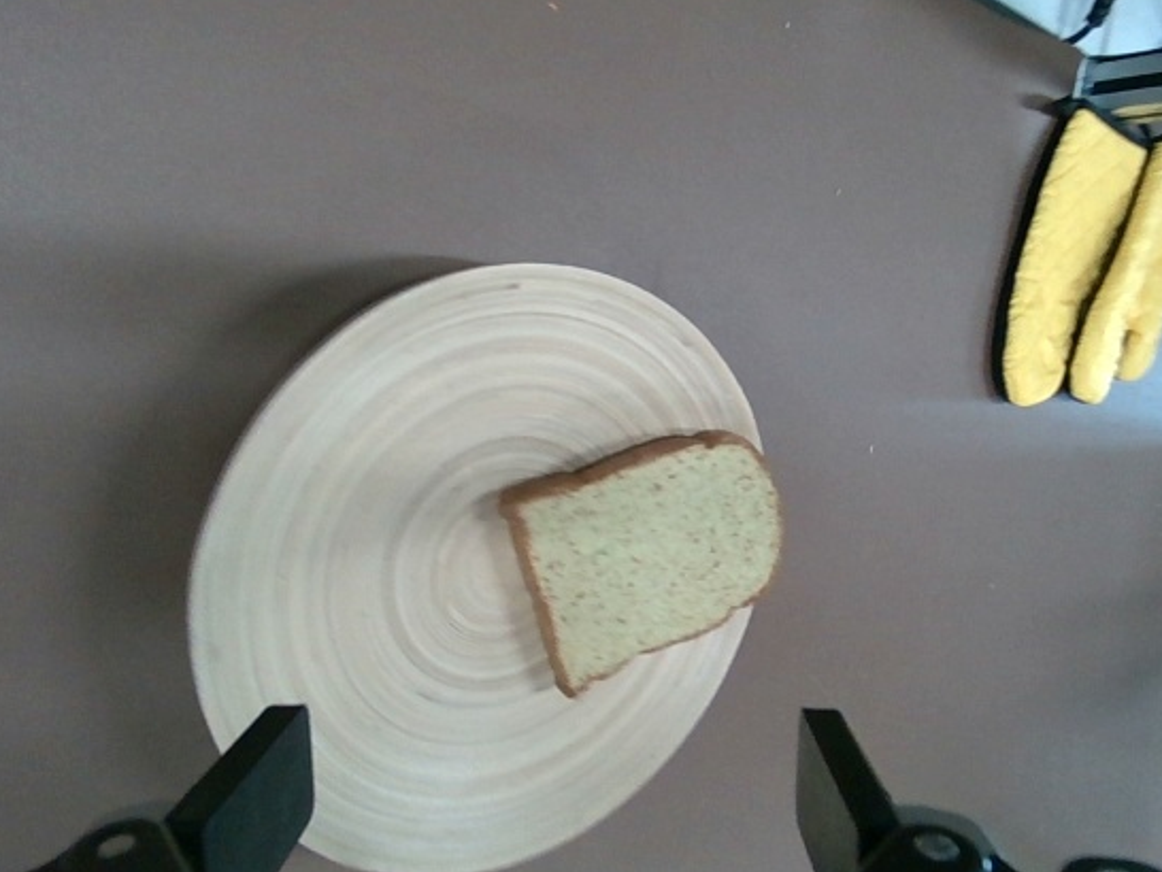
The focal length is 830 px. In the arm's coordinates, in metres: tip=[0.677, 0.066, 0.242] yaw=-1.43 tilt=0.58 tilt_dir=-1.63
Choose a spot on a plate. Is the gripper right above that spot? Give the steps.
Plate: pixel (356, 585)
Spot straight below the gripper: (298, 513)
Offset right in the image ≈ 0.024 m
Offset up in the image ≈ -0.042 m
Image right, in the arm's axes = (cos(yaw), sin(yaw)) = (cos(-1.43), sin(-1.43)) = (0.140, -0.990)
Image up, in the arm's axes = (-sin(yaw), cos(yaw)) = (0.990, 0.140)
Move = offset right * image right + offset up * image up = 0.024 * (0.140, -0.990) + (-0.042) * (0.990, 0.140) = (-0.038, -0.030) m
Target = tip + move = (0.677, 0.066) + (-0.038, -0.030) = (0.639, 0.036) m
Distance to move = sqrt((-0.038)^2 + (-0.030)^2) = 0.048 m
Lined up (within 0.02 m)? 0.048 >= 0.02, so no
